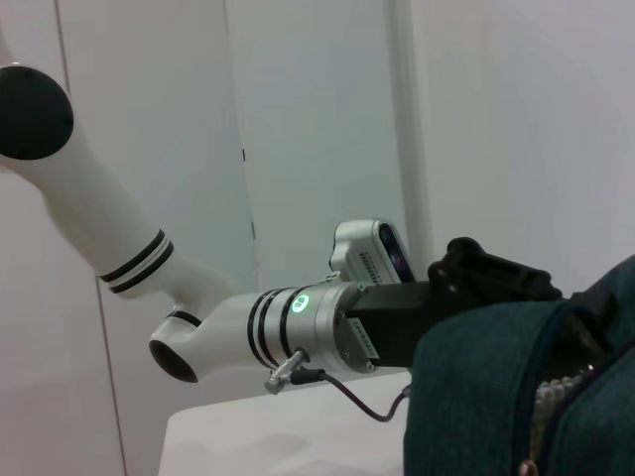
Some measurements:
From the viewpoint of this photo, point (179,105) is 148 cm away.
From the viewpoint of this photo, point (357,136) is 146 cm away.
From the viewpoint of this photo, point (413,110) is 143 cm away.
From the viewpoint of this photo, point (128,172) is 148 cm away.
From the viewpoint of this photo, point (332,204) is 148 cm away.
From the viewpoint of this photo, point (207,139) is 148 cm away.
